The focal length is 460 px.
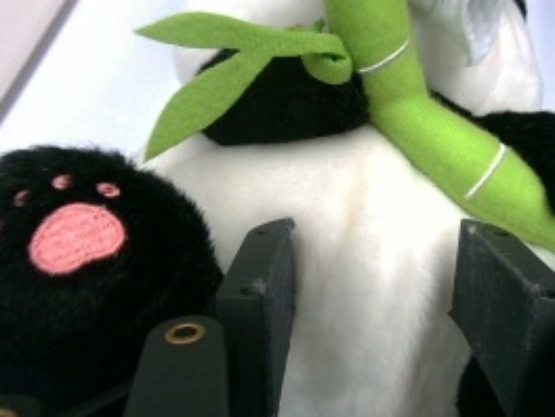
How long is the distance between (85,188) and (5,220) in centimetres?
1.4

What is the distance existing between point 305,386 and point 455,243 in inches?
1.71

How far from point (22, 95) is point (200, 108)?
0.213 m

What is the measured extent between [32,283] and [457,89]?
126 millimetres

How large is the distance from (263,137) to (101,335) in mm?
51

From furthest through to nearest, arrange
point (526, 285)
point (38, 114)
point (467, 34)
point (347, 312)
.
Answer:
point (38, 114)
point (467, 34)
point (347, 312)
point (526, 285)

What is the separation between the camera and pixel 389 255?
0.089 meters

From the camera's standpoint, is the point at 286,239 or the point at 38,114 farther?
the point at 38,114

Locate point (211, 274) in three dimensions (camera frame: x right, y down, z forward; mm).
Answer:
(-12, 13, 89)

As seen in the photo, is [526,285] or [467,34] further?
[467,34]

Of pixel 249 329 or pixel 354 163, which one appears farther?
pixel 354 163

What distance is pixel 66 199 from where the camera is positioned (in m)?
0.091

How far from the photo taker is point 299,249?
0.314 feet

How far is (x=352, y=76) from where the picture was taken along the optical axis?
111 millimetres

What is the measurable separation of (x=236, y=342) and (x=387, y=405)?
39mm

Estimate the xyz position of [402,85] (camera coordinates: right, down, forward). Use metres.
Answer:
(0.031, -0.030, 0.109)

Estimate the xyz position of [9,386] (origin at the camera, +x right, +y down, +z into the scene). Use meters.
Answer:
(-0.043, 0.029, 0.079)

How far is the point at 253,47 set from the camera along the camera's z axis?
9.4 cm

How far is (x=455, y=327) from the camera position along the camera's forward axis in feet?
0.296

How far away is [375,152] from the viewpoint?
0.326ft

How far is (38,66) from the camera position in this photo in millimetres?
275

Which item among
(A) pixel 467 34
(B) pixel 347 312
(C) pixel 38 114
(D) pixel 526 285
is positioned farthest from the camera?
(C) pixel 38 114

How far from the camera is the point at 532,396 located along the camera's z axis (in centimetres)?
6.6
